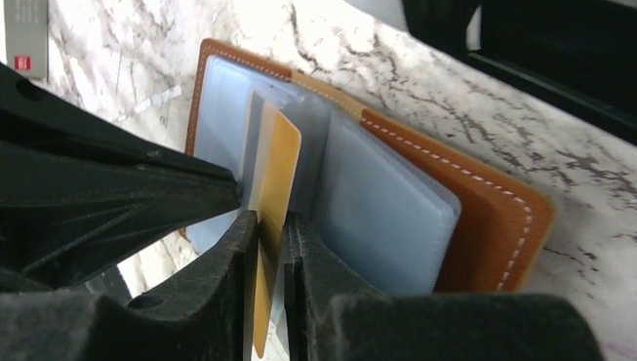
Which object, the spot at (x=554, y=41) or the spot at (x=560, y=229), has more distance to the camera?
the spot at (x=560, y=229)

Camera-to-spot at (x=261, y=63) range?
16.5 centimeters

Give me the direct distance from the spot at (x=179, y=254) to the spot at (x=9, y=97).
14.1 centimeters

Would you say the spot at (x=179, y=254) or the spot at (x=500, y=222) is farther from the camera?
the spot at (x=179, y=254)

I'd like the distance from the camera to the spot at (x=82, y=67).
31.4 centimeters

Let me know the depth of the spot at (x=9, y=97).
12.0 centimeters

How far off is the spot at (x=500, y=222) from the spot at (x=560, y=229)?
1.4 centimeters

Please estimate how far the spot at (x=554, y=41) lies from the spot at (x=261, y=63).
11.8 centimeters

